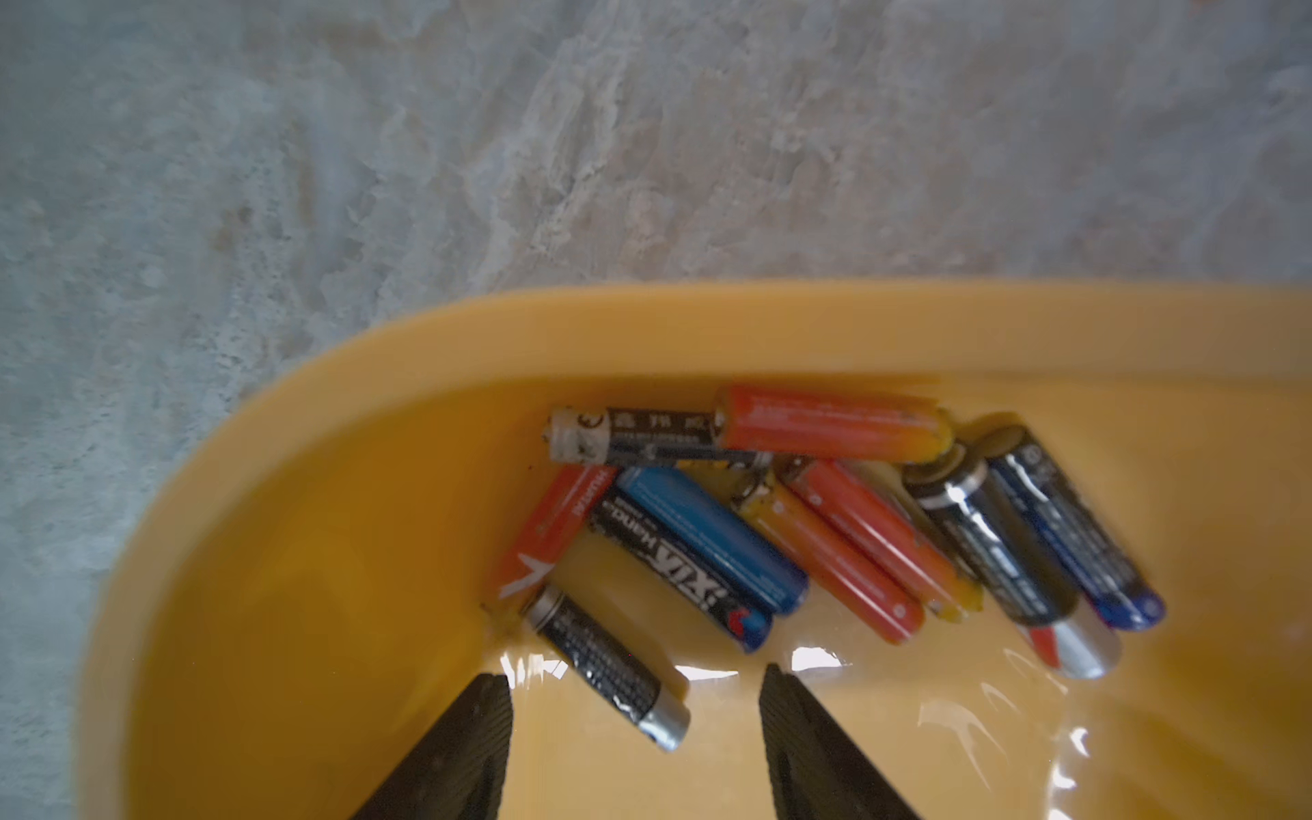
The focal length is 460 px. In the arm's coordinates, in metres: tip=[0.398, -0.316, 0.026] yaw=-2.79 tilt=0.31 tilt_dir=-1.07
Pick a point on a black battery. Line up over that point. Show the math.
Black battery: pixel (603, 659)
Spot straight below the gripper: (642, 666)
Error right in the picture ≈ -0.009 m
Error up in the picture ≈ 0.002 m
Picture right, in the arm's axes = (cos(yaw), sin(yaw)) = (cos(-2.79), sin(-2.79)) = (-0.939, -0.344)
Picture up, in the arm's axes = (-sin(yaw), cos(yaw)) = (0.344, -0.939)
Move = error right · picture right + error up · picture up = -0.009 · (-0.939, -0.344) + 0.002 · (0.344, -0.939) = (0.009, 0.001) m
New position = tip + move = (0.398, -0.316) + (0.009, 0.001) = (0.407, -0.315) m
Length of the move = √(0.009² + 0.001²) = 0.009 m
Lined up before the move (within 0.02 m)? 0.009 < 0.02, so yes
